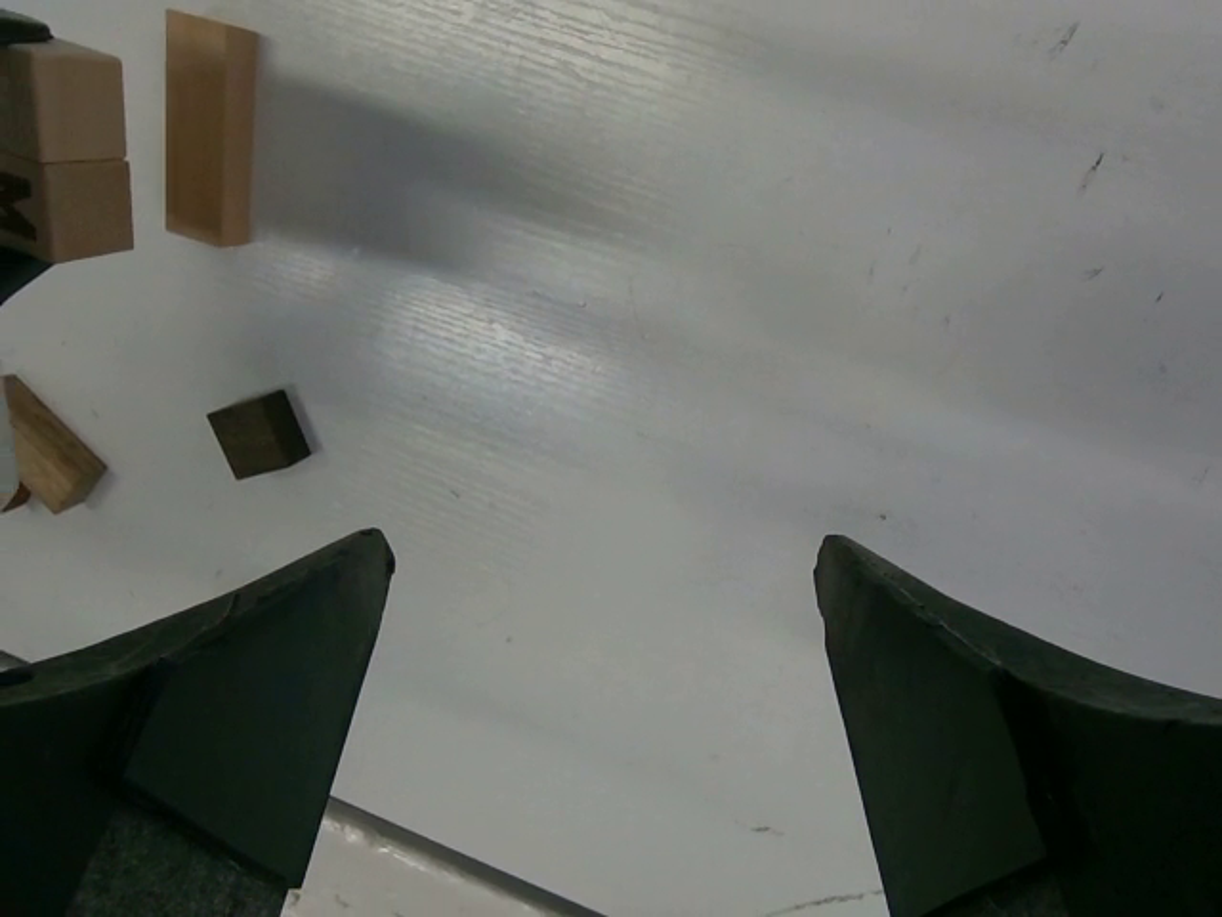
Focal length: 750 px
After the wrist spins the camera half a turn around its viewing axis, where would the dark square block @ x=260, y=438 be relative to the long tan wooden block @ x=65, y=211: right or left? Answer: left
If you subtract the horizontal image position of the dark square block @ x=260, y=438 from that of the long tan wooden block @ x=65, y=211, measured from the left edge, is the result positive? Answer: no
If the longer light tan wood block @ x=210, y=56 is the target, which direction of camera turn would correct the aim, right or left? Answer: left
